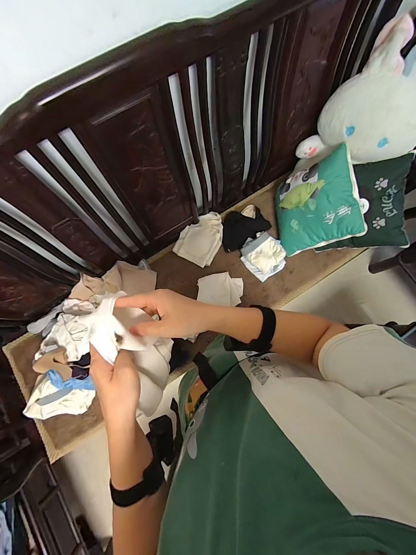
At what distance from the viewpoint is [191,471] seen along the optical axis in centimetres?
28.3

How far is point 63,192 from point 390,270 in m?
1.633

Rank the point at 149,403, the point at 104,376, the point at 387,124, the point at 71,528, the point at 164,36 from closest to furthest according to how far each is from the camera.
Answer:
the point at 104,376, the point at 149,403, the point at 164,36, the point at 387,124, the point at 71,528

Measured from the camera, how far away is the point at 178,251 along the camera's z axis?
102.5 cm

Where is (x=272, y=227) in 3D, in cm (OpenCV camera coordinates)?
(30.4, -23.5, 107.9)

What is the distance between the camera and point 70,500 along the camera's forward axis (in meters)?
1.028

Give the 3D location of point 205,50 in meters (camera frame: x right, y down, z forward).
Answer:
(-0.006, -0.503, 0.511)

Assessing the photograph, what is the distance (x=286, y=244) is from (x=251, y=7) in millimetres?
728

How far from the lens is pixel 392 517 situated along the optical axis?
0.145 metres

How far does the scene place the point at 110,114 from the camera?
50.7 centimetres

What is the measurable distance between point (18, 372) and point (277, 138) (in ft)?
4.582

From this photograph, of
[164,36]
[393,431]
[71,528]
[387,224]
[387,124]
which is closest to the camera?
[393,431]

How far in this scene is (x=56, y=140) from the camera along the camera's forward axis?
49.9 centimetres

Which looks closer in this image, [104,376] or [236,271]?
[104,376]

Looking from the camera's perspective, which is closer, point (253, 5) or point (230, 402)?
point (230, 402)

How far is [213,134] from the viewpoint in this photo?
780mm

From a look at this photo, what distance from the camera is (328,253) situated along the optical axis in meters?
1.034

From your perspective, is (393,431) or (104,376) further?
(104,376)

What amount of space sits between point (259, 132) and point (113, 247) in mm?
683

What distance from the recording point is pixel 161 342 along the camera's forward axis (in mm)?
371

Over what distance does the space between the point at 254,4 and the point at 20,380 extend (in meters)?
1.397

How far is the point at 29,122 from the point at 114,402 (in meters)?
0.529

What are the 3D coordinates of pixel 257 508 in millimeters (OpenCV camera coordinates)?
(41, 193, 192)
